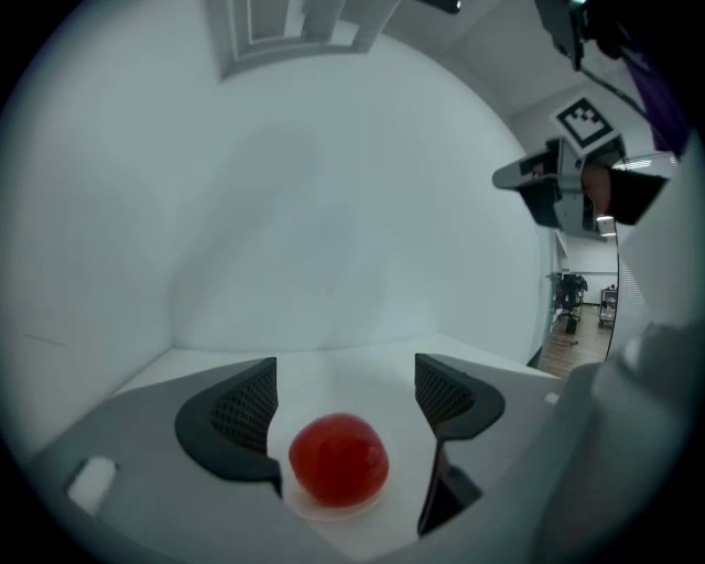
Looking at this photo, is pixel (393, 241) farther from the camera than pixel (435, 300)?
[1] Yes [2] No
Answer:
2
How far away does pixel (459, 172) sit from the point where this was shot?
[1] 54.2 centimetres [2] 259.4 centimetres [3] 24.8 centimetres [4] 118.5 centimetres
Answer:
1
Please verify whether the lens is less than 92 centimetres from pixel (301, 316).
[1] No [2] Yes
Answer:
2
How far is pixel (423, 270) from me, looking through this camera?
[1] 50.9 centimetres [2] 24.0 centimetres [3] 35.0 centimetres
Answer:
1
